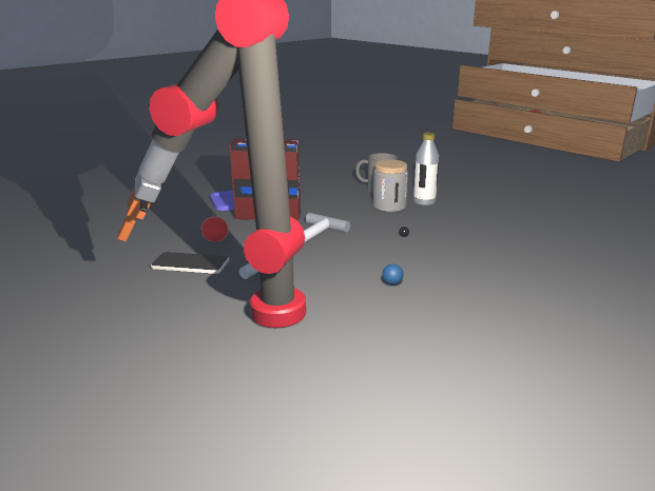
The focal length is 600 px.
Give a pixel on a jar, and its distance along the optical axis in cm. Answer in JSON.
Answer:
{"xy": [390, 185], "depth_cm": 152.4}

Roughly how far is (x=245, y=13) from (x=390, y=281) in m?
0.56

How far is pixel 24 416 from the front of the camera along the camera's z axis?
2.811ft

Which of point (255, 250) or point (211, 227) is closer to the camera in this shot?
point (255, 250)

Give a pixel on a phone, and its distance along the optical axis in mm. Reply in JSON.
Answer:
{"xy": [190, 262], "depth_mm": 1279}

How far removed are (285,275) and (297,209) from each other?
47.8cm

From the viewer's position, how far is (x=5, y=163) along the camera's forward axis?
195.2 cm

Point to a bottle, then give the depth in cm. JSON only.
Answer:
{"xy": [426, 171], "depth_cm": 157.3}

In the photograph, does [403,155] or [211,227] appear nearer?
[211,227]

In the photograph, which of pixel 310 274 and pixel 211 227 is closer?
pixel 310 274

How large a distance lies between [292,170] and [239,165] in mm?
126

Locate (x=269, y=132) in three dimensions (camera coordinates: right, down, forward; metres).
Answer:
(-0.089, -0.174, 0.939)

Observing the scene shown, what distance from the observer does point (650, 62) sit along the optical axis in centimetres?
200.1

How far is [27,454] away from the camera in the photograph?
78.9 cm

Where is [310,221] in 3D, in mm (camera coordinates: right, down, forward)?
(-41, -58, 1477)

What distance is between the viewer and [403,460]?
764 mm

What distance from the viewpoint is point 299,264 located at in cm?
128.4

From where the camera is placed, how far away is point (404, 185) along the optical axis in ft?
5.05

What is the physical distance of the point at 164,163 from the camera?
3.449ft

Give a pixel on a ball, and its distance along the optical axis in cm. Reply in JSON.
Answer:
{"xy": [392, 274], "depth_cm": 117.2}

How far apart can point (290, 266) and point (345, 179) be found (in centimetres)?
80.5
